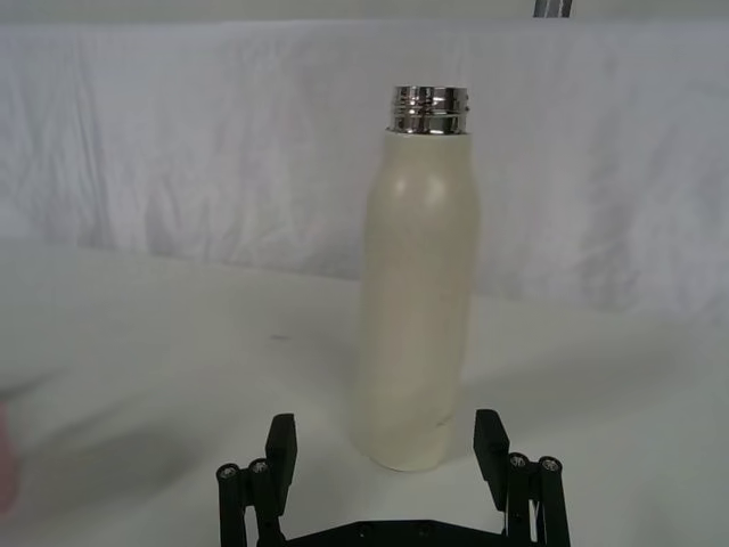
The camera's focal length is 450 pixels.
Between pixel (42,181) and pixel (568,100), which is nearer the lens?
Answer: pixel (568,100)
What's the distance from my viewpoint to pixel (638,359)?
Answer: 0.422 meters
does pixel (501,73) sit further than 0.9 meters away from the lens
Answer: no
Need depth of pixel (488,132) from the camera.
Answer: 0.533 meters
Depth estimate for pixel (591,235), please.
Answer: 0.549 meters
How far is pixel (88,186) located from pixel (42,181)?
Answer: 0.086 meters
